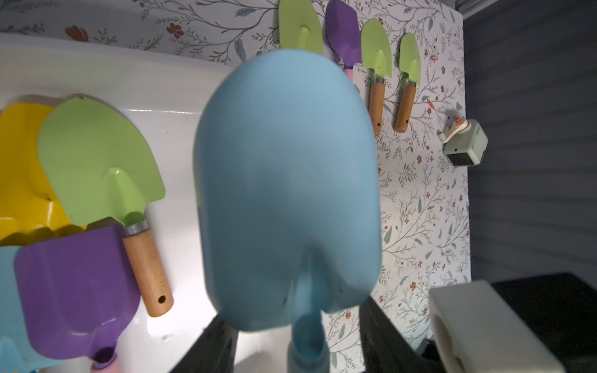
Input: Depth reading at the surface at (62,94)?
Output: It's 17.0 cm away.
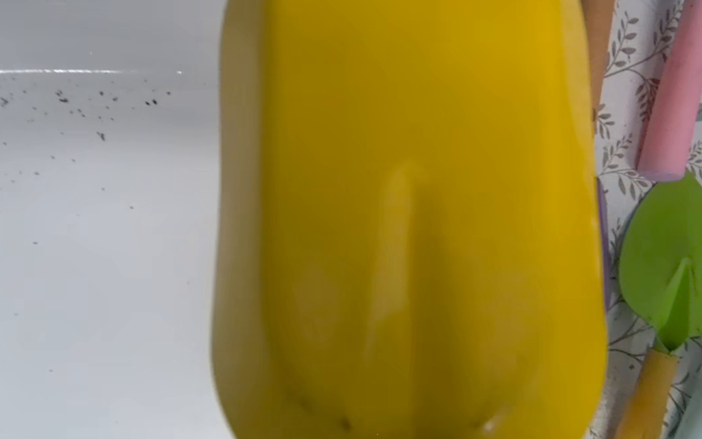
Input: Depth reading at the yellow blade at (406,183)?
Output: It's 5.9 cm away.
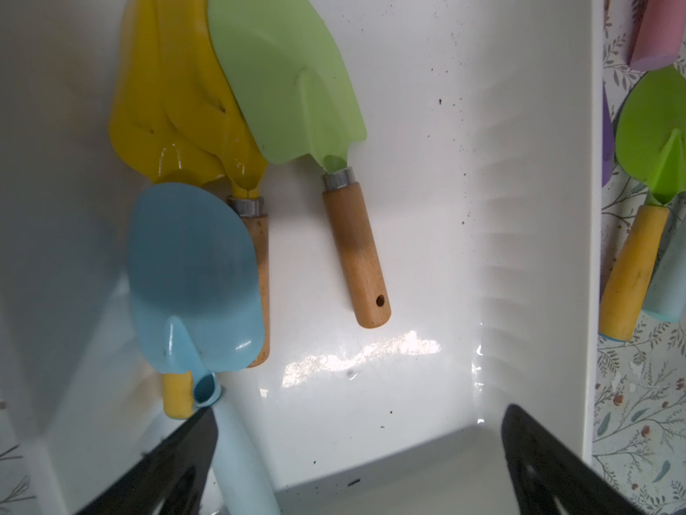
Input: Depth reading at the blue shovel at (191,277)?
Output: It's 13.6 cm away.
